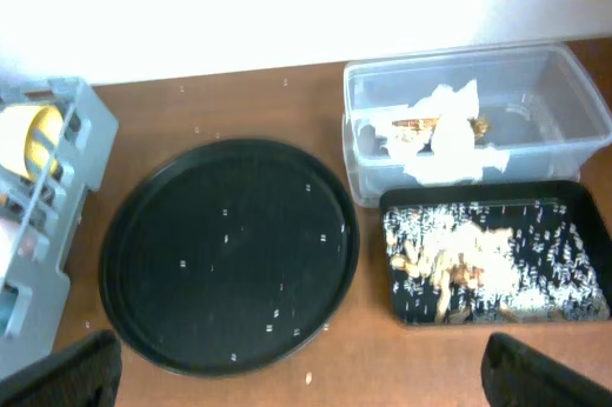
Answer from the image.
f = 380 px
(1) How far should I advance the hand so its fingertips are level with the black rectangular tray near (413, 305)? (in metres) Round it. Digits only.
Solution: 0.31
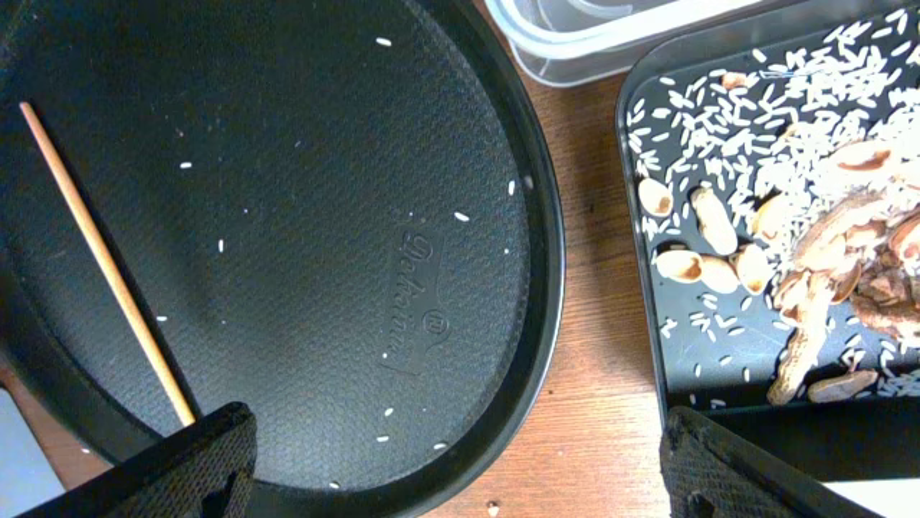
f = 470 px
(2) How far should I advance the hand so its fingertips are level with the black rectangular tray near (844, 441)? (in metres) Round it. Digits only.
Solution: 0.08
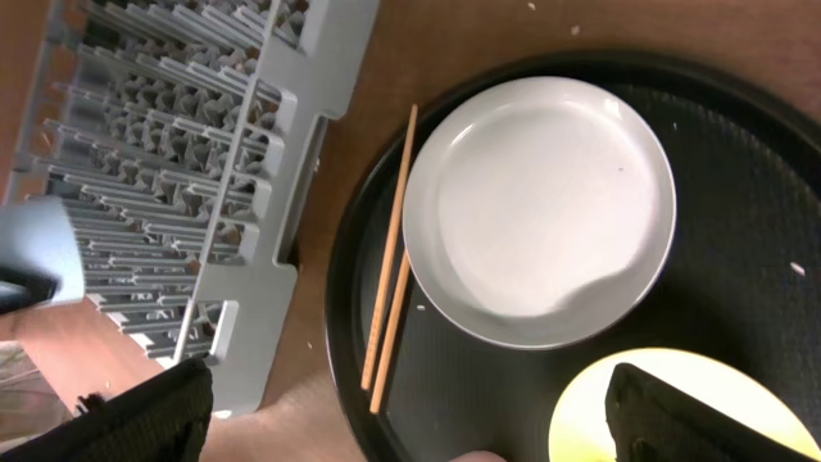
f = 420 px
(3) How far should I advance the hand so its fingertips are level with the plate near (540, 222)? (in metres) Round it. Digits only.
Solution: 0.20
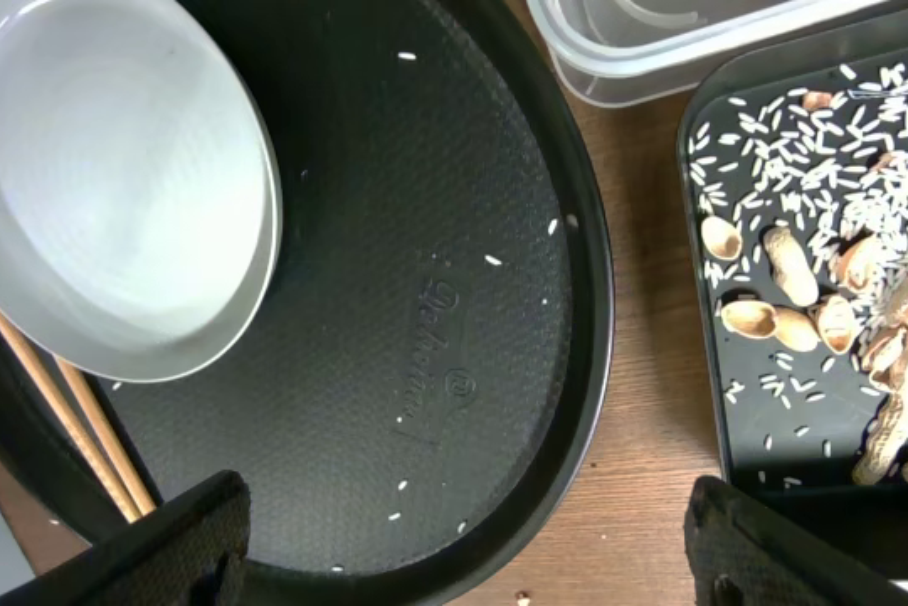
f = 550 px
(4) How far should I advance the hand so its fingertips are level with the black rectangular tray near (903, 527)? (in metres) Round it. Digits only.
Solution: 0.08
